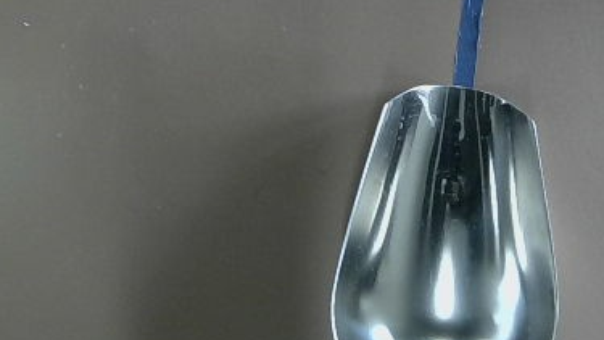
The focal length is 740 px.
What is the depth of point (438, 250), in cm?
33.6
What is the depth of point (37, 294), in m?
0.364
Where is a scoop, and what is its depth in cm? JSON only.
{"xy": [443, 303], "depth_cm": 33.6}
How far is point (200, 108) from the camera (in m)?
0.362
